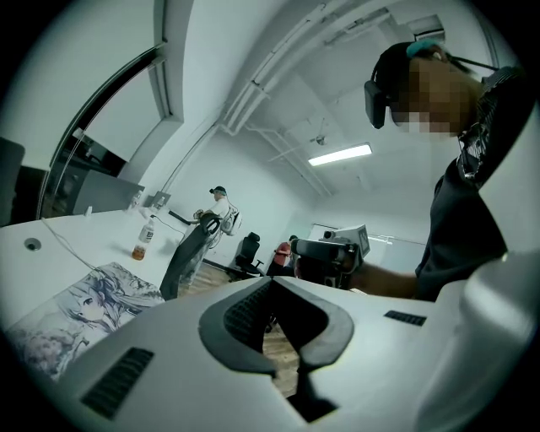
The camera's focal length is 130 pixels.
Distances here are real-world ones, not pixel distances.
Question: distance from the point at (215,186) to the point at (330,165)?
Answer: approx 291.1 centimetres

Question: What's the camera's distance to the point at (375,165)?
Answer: That's 235.4 centimetres.

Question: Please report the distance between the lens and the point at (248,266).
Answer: Approximately 275.0 centimetres.

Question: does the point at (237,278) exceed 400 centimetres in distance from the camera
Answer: no

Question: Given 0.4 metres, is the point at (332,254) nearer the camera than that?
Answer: yes

